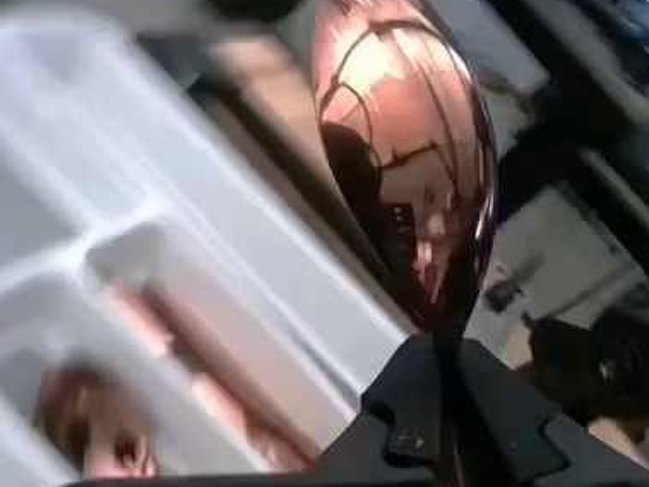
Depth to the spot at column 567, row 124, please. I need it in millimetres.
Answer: Roughly 778 mm
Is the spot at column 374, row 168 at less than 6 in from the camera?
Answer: Yep
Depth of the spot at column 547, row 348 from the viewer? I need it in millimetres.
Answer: Roughly 332 mm
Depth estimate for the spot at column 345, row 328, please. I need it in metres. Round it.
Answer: Roughly 0.34 m
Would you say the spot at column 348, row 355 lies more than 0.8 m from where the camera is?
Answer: Nope
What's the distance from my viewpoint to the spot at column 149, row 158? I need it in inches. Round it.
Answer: Roughly 13 in
